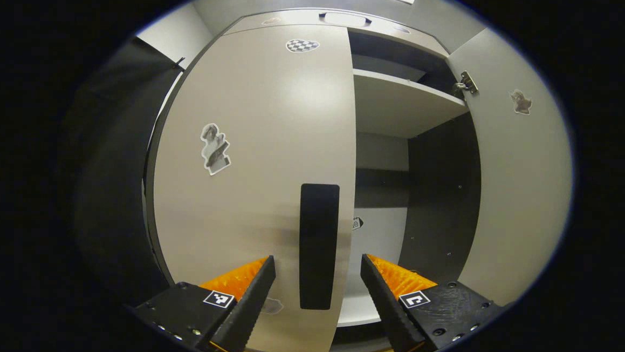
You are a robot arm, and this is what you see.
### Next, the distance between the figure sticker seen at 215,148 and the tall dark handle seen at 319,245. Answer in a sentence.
Going straight from the figure sticker seen at 215,148 to the tall dark handle seen at 319,245 covers 14.8cm.

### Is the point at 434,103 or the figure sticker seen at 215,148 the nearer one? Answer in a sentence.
Out of the point at 434,103 and the figure sticker seen at 215,148, closest to the camera is the figure sticker seen at 215,148.

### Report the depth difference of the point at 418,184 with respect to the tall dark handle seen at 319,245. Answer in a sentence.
How much farther the point at 418,184 is than the tall dark handle seen at 319,245 from the camera: 28.2cm.

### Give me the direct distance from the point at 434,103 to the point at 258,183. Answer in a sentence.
The segment joining the point at 434,103 and the point at 258,183 has a length of 31.5cm.

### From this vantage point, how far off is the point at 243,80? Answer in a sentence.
The range from the camera to the point at 243,80 is 17.1cm.

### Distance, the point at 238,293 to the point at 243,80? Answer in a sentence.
A string stretched from the point at 238,293 to the point at 243,80 would measure 23.9cm.

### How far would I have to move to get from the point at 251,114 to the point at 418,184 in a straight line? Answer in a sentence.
A string stretched from the point at 251,114 to the point at 418,184 would measure 44.1cm.

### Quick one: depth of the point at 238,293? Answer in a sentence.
The distance between the camera and the point at 238,293 comes out to 7.5cm.

